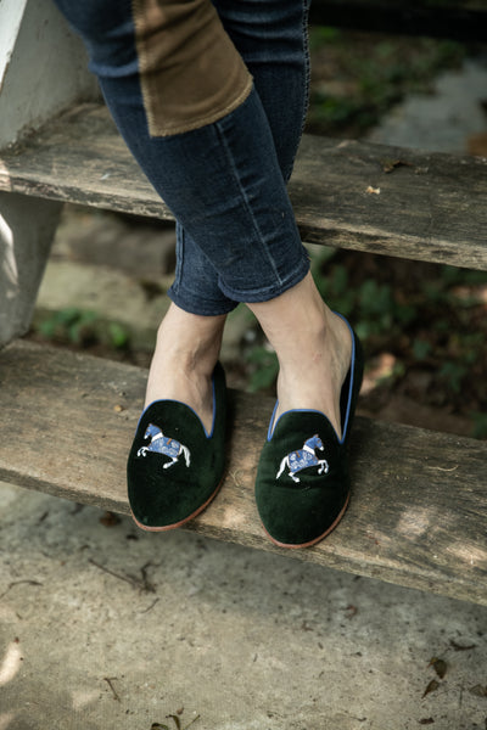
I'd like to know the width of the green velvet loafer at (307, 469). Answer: 0.086 m
